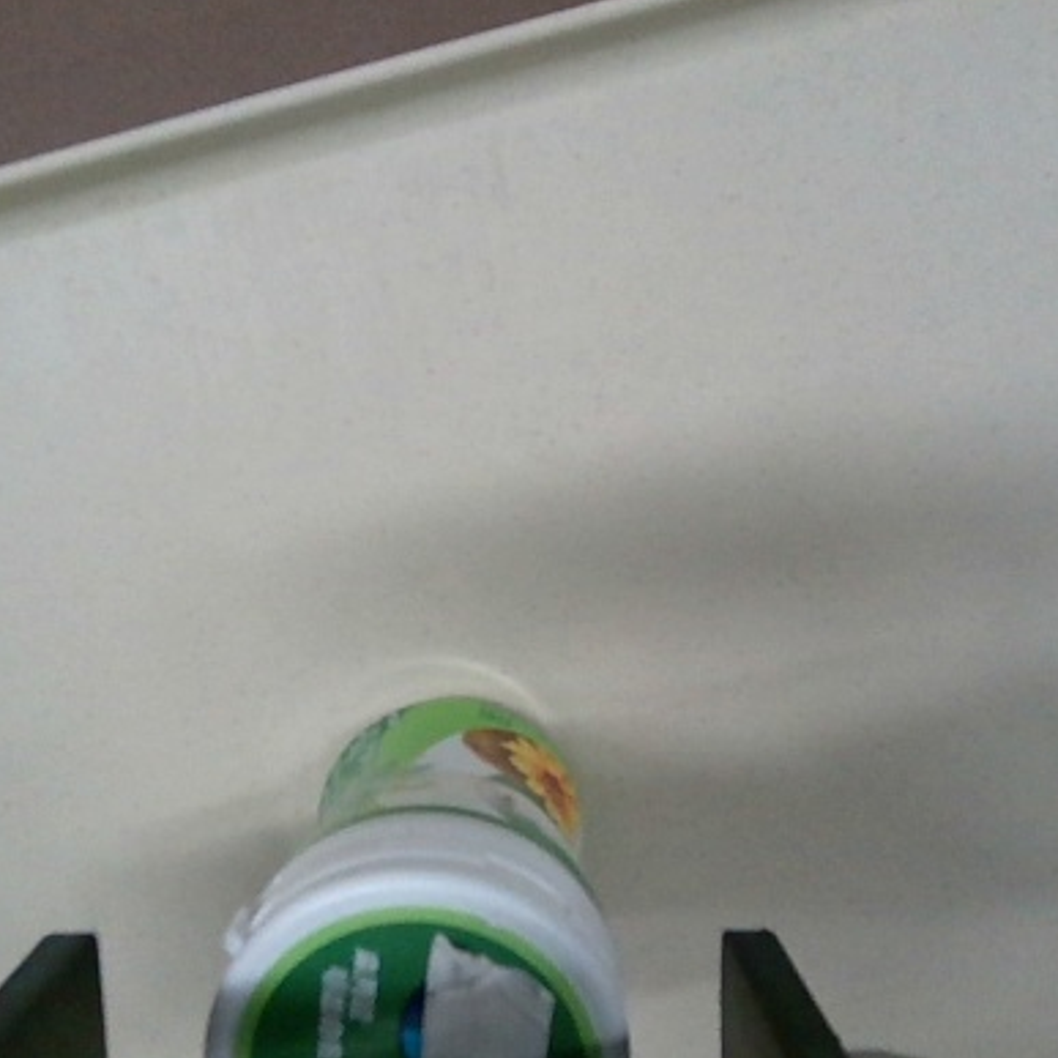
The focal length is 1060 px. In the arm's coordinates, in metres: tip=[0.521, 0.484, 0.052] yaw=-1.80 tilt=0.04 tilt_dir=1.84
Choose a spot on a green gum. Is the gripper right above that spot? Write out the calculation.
Green gum: at (422, 1029)
Going straight down, the gripper lands at: (416, 940)
Gap right in the image ~ 0.003 m
Gap up in the image ~ 0.001 m
Image right, in the arm's axes = (cos(yaw), sin(yaw)) = (cos(-1.80), sin(-1.80)) = (-0.227, -0.974)
Image up, in the arm's axes = (-sin(yaw), cos(yaw)) = (0.974, -0.227)
Move = gap right * image right + gap up * image up = 0.003 * (-0.227, -0.974) + 0.001 * (0.974, -0.227) = (0.000, -0.003) m
Target = tip + move = (0.521, 0.484) + (0.000, -0.003) = (0.521, 0.481) m
Distance to move = sqrt(0.000**2 + (-0.003)**2) = 0.003 m
Lined up (within 0.02 m)? 0.003 < 0.02, so yes
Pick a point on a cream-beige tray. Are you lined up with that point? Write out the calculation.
Cream-beige tray: at (911, 466)
Going straight down, the gripper lands at: (416, 940)
Gap right in the image ~ 0.091 m
Gap up in the image ~ 0.065 m
Image right, in the arm's axes = (cos(yaw), sin(yaw)) = (cos(-1.80), sin(-1.80)) = (-0.227, -0.974)
Image up, in the arm's axes = (-sin(yaw), cos(yaw)) = (0.974, -0.227)
Move = gap right * image right + gap up * image up = 0.091 * (-0.227, -0.974) + 0.065 * (0.974, -0.227) = (0.043, -0.103) m
Target = tip + move = (0.521, 0.484) + (0.043, -0.103) = (0.564, 0.381) m
Distance to move = sqrt(0.043**2 + (-0.103)**2) = 0.112 m
Lined up (within 0.02 m)? 0.112 >= 0.02, so no
